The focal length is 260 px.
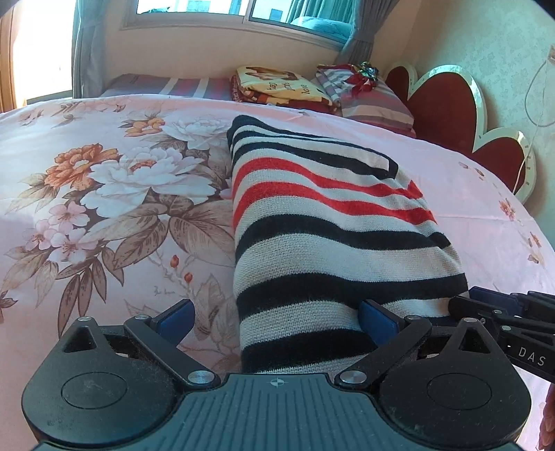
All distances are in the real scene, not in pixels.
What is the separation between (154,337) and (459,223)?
1.386 feet

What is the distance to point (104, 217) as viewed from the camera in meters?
0.197

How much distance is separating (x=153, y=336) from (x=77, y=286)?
122 millimetres

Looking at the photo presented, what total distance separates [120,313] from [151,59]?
188.8 cm

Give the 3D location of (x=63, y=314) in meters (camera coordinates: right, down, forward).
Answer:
(-0.149, 0.051, 0.128)

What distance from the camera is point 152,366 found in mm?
61

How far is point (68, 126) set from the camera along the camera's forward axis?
0.280m

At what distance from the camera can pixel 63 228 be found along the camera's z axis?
0.578ft

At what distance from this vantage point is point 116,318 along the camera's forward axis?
0.464 feet

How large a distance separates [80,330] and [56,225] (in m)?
0.174

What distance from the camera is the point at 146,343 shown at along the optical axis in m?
0.075

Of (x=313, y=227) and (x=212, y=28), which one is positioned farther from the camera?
(x=212, y=28)

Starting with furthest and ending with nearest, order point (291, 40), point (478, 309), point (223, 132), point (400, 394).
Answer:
point (291, 40)
point (223, 132)
point (478, 309)
point (400, 394)

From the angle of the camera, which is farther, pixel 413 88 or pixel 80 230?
pixel 413 88

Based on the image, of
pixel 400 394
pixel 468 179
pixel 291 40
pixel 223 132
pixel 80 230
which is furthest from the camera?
pixel 291 40

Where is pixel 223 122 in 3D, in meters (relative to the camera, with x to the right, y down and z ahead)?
(-0.082, -0.177, 0.357)

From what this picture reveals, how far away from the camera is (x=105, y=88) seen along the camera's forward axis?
1293mm

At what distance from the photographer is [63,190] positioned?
20.4cm

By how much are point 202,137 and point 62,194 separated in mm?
194

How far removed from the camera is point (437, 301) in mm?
164

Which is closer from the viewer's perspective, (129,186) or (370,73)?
(129,186)

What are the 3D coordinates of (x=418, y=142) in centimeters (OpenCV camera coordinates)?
(34.5, -24.1, 54.0)

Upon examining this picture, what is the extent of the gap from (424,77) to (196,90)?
57.42 inches
